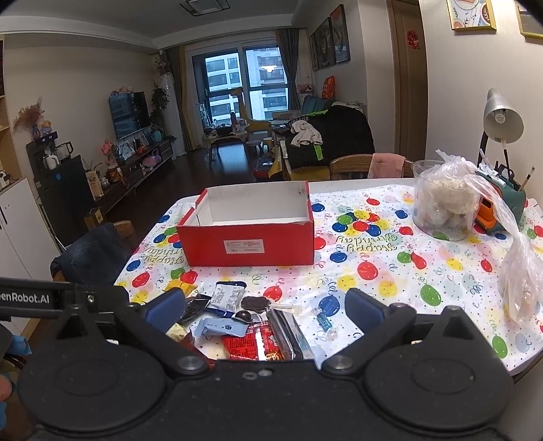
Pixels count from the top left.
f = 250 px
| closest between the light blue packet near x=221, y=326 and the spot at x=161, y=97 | the light blue packet near x=221, y=326 |
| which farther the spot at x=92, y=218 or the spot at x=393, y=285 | the spot at x=92, y=218 |
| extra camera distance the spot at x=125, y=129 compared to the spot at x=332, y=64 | 0.59 m |
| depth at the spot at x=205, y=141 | 3.71 m |
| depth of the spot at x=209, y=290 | 0.49 m |
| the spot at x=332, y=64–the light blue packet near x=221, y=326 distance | 3.43 m |
